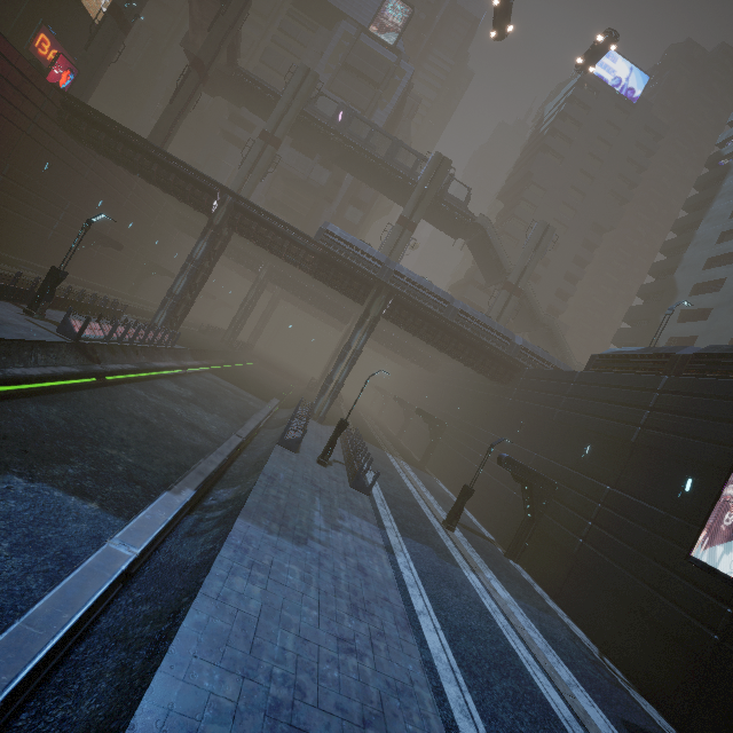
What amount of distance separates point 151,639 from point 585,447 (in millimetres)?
20797

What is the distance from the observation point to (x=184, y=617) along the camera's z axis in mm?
6016

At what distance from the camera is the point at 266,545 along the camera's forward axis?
9.10 m

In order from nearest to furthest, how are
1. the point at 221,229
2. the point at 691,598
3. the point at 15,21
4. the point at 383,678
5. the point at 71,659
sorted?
the point at 71,659
the point at 383,678
the point at 691,598
the point at 221,229
the point at 15,21

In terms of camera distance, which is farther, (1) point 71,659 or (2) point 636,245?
(2) point 636,245

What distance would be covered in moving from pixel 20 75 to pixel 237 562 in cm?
3246

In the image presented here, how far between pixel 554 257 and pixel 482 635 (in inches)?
2328

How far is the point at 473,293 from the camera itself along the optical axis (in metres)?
54.4

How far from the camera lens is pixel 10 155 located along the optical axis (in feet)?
80.8

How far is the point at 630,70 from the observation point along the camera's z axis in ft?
190

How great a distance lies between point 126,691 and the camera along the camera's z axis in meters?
4.93

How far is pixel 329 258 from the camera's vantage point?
28.0 metres

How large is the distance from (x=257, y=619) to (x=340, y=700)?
1.93 metres

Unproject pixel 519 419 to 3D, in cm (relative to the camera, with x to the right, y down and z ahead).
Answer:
(1132, 394, 2714)

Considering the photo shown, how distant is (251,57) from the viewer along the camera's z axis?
62.2 metres

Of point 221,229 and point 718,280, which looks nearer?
point 221,229

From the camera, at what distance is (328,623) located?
24.9 ft

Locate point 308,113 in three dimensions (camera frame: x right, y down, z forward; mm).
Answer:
(-6253, -27304, 39625)

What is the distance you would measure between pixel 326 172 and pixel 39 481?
4943cm

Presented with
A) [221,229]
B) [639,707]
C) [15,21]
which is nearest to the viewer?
[639,707]

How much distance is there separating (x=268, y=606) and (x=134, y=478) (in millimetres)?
6405

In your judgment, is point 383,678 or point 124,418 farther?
point 124,418

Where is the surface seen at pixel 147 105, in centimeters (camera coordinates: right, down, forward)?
(-3622, -4303, 6053)
